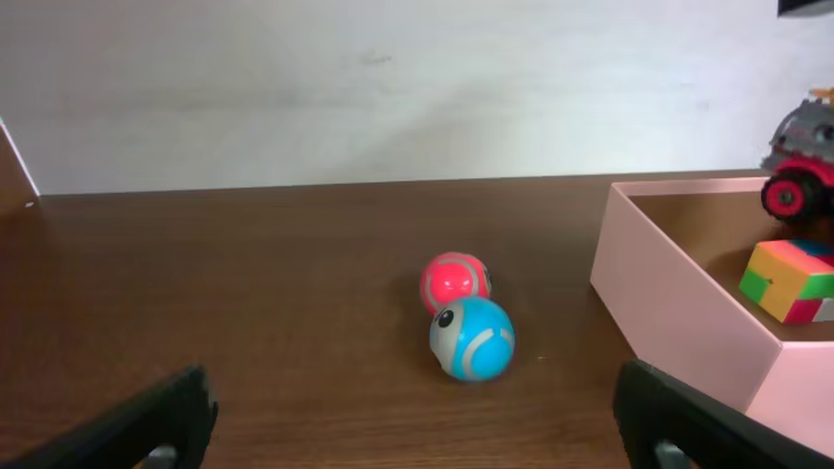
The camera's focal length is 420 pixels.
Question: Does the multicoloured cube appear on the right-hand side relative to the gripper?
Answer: Yes

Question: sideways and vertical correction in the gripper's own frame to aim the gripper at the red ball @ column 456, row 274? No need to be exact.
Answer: Aligning the claw with the red ball @ column 456, row 274 in the gripper's frame takes 3cm to the right and 10cm down.

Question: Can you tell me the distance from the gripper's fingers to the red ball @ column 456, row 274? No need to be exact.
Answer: The distance separating the red ball @ column 456, row 274 from the fingertips is 24cm.

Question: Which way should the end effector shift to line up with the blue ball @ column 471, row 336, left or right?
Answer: To reach the blue ball @ column 471, row 336, the hand has to go right.

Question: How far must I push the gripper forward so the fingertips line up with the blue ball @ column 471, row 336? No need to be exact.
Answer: The along-axis distance from the fingertips to the blue ball @ column 471, row 336 works out to 15cm.

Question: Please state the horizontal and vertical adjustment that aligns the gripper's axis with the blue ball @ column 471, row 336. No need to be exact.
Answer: The sideways and vertical offset from the gripper's axis to the blue ball @ column 471, row 336 is 3cm to the right and 11cm down.

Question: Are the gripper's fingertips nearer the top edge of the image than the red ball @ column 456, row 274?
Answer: No.

